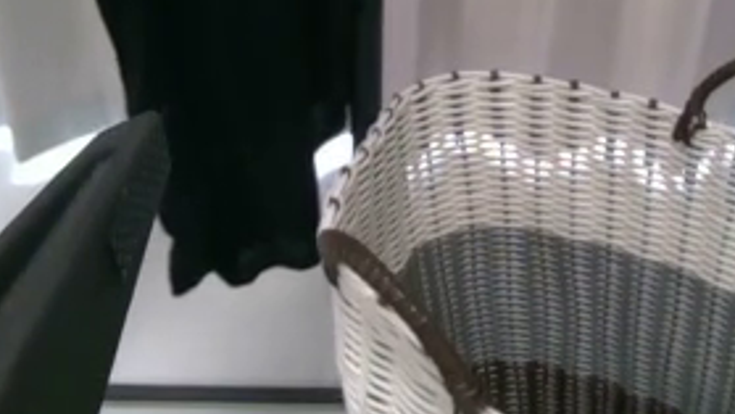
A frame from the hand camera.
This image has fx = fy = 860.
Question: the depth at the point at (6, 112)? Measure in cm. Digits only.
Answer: 135.6

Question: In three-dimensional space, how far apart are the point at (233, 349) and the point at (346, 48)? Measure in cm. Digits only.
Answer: 53.0

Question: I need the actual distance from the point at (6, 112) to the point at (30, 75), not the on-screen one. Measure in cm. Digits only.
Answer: 7.4

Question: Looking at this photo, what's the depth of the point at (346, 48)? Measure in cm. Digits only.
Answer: 63.0

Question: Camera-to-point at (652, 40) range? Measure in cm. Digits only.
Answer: 128.1

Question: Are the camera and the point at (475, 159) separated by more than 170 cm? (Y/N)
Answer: N

